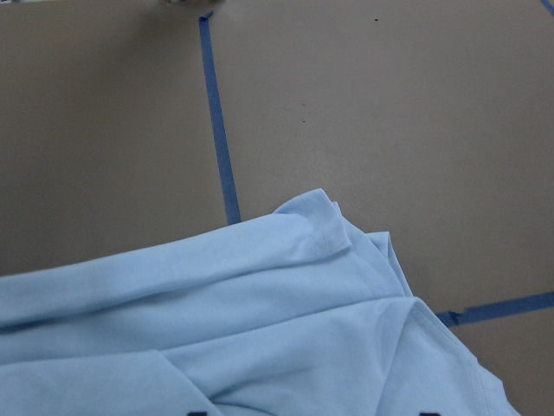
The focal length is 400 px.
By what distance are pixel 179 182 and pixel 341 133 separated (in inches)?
5.60

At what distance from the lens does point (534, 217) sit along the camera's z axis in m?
0.307

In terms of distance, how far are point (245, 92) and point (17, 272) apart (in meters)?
0.229

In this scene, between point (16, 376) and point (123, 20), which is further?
point (123, 20)

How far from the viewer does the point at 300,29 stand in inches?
16.60

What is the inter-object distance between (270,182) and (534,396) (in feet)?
0.722

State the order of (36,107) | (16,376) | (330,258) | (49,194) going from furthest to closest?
1. (36,107)
2. (49,194)
3. (330,258)
4. (16,376)

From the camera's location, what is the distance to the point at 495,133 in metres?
0.353

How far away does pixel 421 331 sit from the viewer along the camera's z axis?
0.243m

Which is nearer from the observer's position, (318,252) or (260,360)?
(260,360)

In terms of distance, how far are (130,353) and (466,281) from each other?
0.732 feet

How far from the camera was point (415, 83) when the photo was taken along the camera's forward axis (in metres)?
0.384

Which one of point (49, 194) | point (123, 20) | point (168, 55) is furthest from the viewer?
point (123, 20)

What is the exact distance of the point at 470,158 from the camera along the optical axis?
336mm

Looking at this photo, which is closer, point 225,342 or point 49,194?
point 225,342

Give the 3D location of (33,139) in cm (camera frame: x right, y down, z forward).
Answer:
(-19.9, -5.4, 32.4)

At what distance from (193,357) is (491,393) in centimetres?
17.3

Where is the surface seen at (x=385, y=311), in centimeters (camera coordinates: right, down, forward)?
(6.7, 6.5, 25.0)

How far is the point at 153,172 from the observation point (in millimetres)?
312

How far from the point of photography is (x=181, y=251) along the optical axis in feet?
0.891

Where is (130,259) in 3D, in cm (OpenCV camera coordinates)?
(-9.8, 3.5, 26.5)

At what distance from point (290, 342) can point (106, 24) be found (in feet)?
1.201

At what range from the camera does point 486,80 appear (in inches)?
15.42
